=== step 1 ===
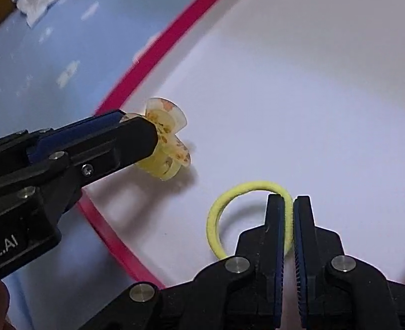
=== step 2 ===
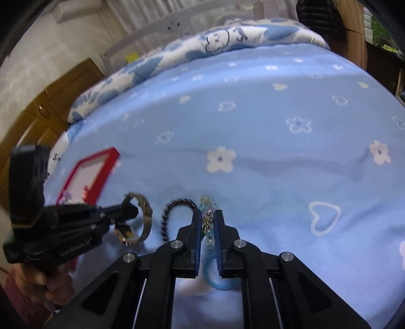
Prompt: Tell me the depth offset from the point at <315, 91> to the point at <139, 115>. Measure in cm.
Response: That's about 19.6 centimeters.

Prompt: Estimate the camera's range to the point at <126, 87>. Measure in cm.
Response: About 80.8 centimeters.

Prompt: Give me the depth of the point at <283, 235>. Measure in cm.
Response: It's roughly 12.5 centimeters from the lens.

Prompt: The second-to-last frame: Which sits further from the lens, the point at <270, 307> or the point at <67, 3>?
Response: The point at <67, 3> is more distant.

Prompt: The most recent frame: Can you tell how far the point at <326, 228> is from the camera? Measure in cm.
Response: 10.9 centimeters.

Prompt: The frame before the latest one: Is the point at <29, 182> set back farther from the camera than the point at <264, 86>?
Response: no

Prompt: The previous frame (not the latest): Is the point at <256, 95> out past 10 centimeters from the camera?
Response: yes

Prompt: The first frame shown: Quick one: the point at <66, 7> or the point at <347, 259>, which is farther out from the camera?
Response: The point at <66, 7> is deeper.

